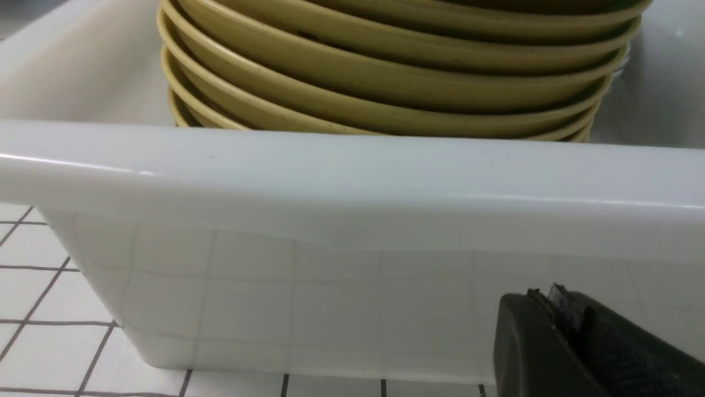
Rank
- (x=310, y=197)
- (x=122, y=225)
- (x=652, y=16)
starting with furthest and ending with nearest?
1. (x=652, y=16)
2. (x=122, y=225)
3. (x=310, y=197)

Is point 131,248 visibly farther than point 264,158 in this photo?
Yes

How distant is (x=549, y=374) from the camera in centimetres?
8.5

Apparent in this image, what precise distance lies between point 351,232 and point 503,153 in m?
0.048

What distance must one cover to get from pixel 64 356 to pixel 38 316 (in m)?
0.034

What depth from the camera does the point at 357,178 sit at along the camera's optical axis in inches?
5.04

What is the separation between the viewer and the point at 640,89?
40.9 centimetres

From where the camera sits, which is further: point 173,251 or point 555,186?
point 173,251

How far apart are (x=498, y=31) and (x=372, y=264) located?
0.276 ft

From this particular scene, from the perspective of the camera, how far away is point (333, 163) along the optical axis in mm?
132

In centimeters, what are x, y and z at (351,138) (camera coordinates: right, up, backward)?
(-0.1, 1.9, -14.0)

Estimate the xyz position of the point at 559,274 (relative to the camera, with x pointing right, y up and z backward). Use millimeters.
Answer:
(67, -23, -163)

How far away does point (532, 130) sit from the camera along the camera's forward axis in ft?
0.612

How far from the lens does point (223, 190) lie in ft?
0.410

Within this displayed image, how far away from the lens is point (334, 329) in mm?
201

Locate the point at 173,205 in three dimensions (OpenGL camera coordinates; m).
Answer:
(-0.046, 0.000, -0.127)

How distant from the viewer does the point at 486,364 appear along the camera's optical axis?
8.57 inches

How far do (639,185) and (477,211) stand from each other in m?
0.044

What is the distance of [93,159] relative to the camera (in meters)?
0.129

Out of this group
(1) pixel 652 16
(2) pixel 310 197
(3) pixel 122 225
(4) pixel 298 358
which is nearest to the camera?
(2) pixel 310 197

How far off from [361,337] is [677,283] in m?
0.115

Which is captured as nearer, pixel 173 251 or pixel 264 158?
pixel 264 158

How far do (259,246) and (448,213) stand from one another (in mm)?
68
